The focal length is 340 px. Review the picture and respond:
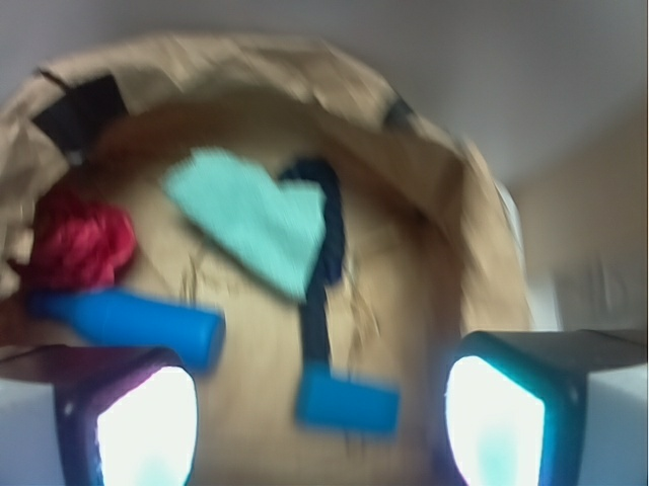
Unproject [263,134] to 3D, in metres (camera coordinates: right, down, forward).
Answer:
(-0.034, -0.085, 0.249)

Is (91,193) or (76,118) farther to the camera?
(91,193)

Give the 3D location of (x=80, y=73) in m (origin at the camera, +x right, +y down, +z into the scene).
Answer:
(-0.117, -0.090, 0.161)

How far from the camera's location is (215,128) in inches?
9.67

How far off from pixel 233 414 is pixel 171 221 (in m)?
0.137

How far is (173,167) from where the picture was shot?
247 mm

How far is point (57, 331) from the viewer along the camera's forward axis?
19.1 cm

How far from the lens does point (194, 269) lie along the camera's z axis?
0.757 feet

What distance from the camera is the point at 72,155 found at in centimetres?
16.1

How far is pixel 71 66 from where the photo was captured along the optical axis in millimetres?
160

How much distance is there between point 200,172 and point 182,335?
0.102 meters

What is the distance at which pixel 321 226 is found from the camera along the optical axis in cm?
22.4

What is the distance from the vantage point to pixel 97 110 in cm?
17.1

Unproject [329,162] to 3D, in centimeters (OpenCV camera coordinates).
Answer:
(1.6, -6.5, 25.3)

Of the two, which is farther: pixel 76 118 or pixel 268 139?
pixel 268 139

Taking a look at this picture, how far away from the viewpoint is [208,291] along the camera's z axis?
227mm

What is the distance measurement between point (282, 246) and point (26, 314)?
162 mm

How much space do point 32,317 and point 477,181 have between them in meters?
0.258

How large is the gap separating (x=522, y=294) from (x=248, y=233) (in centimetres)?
15.5

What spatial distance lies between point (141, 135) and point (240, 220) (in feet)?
0.336
